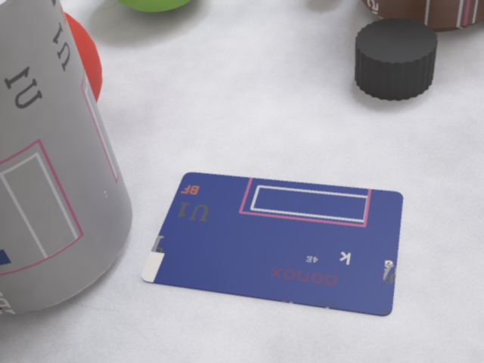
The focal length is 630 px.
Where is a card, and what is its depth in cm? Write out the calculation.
Location: (280, 242)
Opposite edges: (159, 230), (397, 254)
Size in the image = sqrt((397 - 159)^2 + (254 - 230)^2) = 239 px
Physical size ≈ 8.6 cm
Distance from the camera = focal length * physical size / size in the image = 630 * 8.6 / 239 = 22.7 cm
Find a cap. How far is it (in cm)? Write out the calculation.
Location: (395, 58)
Opposite edges: (354, 57), (434, 61)
Size in the image = sqrt((434 - 354)^2 + (61 - 57)^2) = 80 px
Physical size ≈ 3.3 cm
Distance from the camera = focal length * physical size / size in the image = 630 * 3.3 / 80 = 26.0 cm
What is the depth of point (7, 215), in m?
0.181
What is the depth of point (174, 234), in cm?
23.3
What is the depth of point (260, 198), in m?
0.241
